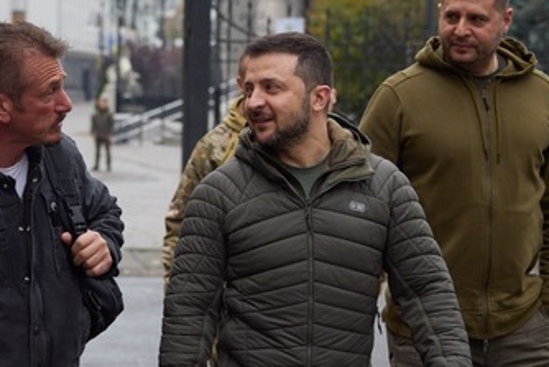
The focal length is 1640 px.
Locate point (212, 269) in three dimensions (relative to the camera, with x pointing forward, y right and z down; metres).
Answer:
(4.43, -0.17, 0.23)

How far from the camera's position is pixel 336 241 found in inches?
175

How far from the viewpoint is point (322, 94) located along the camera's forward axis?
4.49m

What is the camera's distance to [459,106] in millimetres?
5282

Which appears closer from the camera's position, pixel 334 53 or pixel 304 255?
pixel 304 255

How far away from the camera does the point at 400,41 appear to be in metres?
21.2

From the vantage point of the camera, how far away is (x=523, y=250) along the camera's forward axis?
528 centimetres

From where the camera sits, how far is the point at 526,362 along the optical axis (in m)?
5.23

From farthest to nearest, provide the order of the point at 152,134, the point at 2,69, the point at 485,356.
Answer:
the point at 152,134, the point at 485,356, the point at 2,69

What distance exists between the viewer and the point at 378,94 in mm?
5327

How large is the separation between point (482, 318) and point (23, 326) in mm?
1582

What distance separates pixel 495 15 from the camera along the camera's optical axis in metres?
5.24

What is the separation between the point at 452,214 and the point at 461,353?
81cm

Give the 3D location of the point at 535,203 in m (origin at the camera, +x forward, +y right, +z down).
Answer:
(5.33, 0.84, 0.06)

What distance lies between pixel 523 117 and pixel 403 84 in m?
0.39

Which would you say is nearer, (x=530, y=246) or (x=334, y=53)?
(x=530, y=246)

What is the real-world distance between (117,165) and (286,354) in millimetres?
34694

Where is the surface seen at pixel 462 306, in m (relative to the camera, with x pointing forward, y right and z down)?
(5.23, 0.59, 0.39)

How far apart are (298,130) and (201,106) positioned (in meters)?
13.7

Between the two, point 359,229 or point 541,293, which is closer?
point 359,229

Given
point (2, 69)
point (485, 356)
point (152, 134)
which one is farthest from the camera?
point (152, 134)

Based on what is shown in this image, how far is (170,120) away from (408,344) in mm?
53260

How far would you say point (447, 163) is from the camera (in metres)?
5.25
